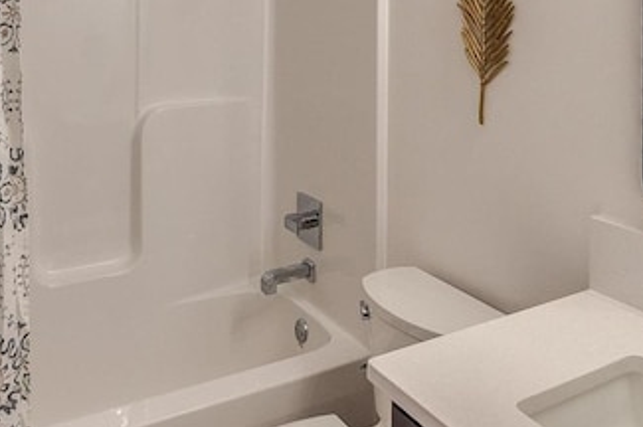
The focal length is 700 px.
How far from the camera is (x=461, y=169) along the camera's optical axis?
164 cm

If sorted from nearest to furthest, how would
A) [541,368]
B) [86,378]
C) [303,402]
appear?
[541,368]
[303,402]
[86,378]

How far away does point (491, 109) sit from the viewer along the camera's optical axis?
152 centimetres

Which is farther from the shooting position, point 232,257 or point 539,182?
point 232,257

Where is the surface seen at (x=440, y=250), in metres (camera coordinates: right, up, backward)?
(0.30, -0.09, -1.73)

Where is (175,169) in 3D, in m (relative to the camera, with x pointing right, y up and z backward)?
(-0.49, 0.15, -2.40)

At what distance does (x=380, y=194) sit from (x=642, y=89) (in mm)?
860

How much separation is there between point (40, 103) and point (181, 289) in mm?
743

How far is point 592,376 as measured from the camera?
0.95 meters

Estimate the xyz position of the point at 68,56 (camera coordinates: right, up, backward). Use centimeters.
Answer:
(-78, 48, -223)

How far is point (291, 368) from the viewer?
1858 millimetres

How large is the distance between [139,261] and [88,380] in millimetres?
415

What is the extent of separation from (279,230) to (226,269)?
0.24 metres

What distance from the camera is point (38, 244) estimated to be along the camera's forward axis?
2.24 metres

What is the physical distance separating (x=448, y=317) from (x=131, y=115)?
1354mm

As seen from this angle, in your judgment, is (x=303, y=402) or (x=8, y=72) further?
(x=303, y=402)

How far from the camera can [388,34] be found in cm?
187

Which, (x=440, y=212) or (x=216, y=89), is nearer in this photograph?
(x=440, y=212)

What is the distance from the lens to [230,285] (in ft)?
8.36

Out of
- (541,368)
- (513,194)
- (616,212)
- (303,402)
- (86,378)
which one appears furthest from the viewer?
(86,378)

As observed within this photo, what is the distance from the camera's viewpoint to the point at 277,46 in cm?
251

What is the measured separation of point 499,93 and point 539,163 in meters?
0.18

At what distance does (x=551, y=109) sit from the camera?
1.37 metres
